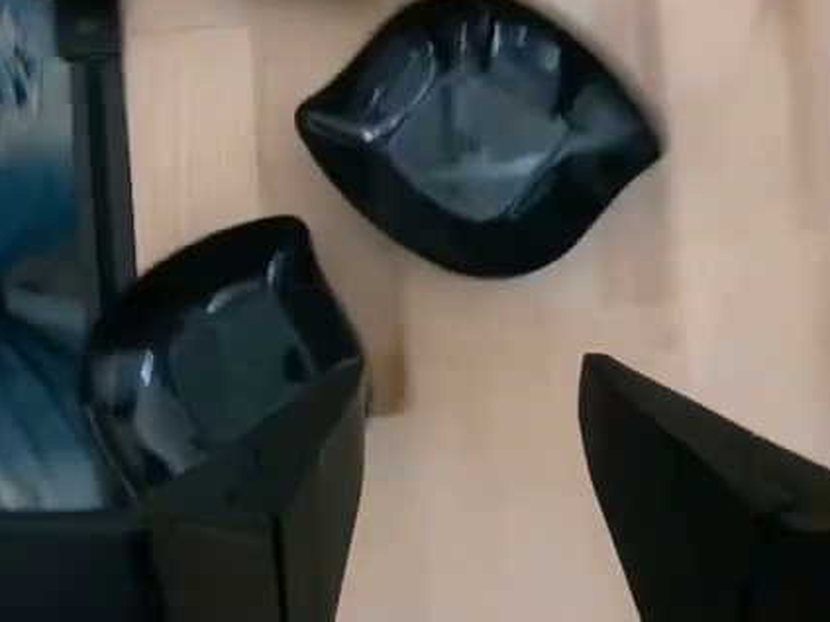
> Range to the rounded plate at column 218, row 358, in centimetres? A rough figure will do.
20 centimetres
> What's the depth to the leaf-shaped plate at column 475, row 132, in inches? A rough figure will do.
7 inches
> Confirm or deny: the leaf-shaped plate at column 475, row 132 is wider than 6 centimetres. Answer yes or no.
yes
